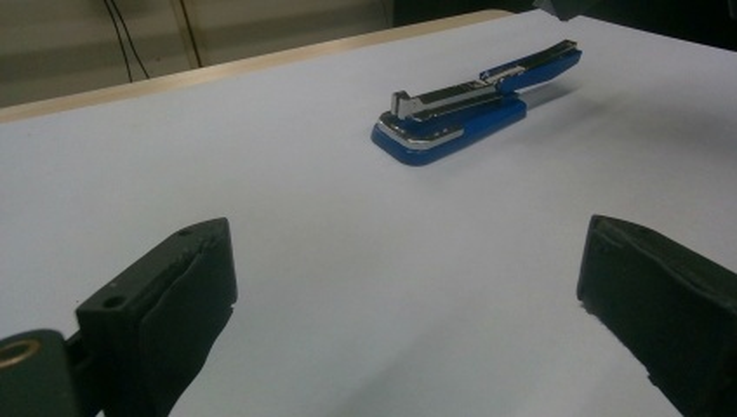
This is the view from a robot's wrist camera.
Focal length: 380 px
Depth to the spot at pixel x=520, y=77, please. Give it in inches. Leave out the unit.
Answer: 12.2
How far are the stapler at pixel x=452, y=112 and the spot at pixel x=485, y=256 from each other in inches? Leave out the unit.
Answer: 4.9
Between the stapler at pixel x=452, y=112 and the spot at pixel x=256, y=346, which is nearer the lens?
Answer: spot at pixel x=256, y=346
